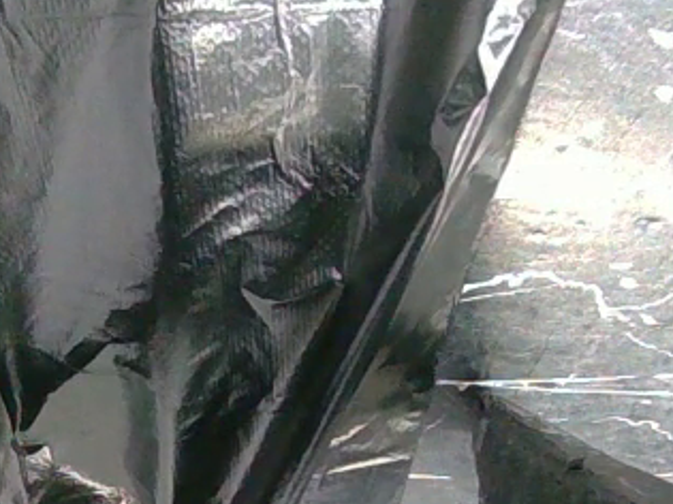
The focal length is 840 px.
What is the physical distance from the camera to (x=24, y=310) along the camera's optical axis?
0.434ft

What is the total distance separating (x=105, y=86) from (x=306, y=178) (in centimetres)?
3.2

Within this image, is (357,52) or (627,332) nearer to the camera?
(357,52)

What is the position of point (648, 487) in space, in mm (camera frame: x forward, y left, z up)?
(102, -37, -28)

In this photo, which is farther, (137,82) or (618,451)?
(618,451)

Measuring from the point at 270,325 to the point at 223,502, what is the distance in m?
0.038

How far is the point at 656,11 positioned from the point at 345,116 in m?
0.045

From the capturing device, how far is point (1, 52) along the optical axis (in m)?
0.115

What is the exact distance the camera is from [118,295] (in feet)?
0.435

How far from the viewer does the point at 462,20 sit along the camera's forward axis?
11.6 centimetres

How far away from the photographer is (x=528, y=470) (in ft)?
0.403

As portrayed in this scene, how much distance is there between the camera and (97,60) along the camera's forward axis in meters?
0.116

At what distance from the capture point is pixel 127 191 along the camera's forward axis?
4.93 inches

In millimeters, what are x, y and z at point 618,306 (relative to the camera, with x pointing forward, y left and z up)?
(146, -47, -9)

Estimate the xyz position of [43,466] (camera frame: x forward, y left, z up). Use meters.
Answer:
(0.146, 0.054, -0.039)

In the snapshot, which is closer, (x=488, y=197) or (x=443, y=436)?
(x=488, y=197)

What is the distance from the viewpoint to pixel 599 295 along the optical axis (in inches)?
5.69

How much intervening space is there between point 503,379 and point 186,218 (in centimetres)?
6.4

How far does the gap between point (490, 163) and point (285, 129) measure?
3.1 cm

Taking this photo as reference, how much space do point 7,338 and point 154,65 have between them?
53mm

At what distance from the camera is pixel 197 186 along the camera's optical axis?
126 mm
